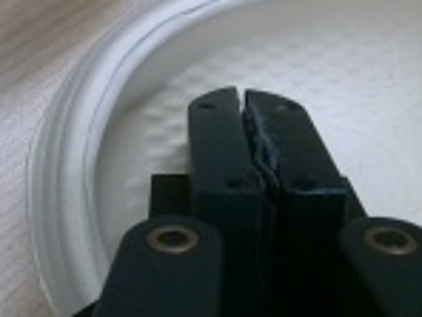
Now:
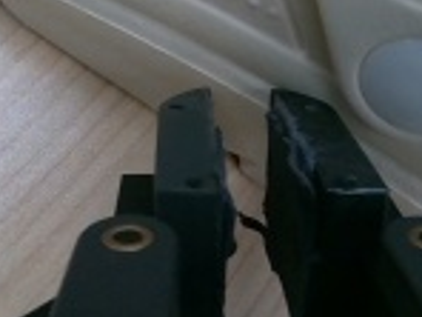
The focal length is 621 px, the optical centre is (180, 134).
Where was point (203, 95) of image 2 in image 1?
on the gripper
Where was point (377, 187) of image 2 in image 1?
on the gripper
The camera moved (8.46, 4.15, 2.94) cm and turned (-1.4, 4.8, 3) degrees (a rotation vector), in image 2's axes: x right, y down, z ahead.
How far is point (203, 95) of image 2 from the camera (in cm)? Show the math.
Match in image 1: it moves with the camera, so can't triangulate
Estimated depth ≈ 10.2 cm
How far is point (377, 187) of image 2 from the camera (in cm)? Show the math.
Match in image 1: it moves with the camera, so can't triangulate
Estimated depth ≈ 7.1 cm
